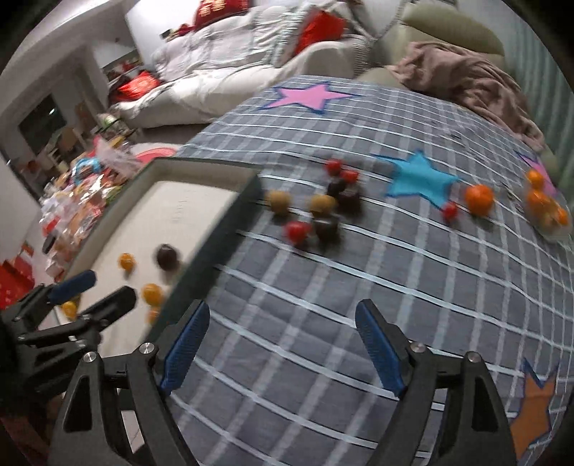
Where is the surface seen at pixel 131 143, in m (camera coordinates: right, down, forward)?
(-1.902, -1.296, 2.114)

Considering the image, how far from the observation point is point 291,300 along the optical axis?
0.178 metres

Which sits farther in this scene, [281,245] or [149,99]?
[149,99]

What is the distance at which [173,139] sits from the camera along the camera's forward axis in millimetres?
1658

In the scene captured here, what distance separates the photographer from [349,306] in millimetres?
167

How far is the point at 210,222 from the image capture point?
23.8 cm

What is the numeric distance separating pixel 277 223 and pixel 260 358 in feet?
0.426

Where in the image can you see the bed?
(323, 304)

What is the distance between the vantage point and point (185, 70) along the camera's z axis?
5.073ft

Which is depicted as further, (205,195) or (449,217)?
(205,195)

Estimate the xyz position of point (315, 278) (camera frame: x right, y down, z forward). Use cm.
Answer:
(2.9, 2.9, 18.5)

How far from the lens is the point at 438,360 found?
60 mm

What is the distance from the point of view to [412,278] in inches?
6.58

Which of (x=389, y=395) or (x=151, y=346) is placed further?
(x=389, y=395)

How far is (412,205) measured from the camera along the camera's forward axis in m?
0.209

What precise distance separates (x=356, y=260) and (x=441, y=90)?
905mm

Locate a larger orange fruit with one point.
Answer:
(479,198)

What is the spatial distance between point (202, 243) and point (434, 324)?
209mm

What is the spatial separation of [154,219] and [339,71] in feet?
2.947
